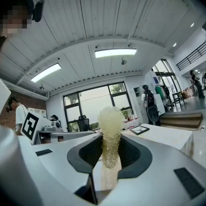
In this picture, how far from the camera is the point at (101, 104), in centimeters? 311 cm.
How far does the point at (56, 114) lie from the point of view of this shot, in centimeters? 282 cm.
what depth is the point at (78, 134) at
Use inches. 4 in.
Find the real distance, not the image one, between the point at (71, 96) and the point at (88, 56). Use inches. 89 in.
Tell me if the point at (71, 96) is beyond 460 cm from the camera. Nope.
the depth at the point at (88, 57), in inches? 68 in.
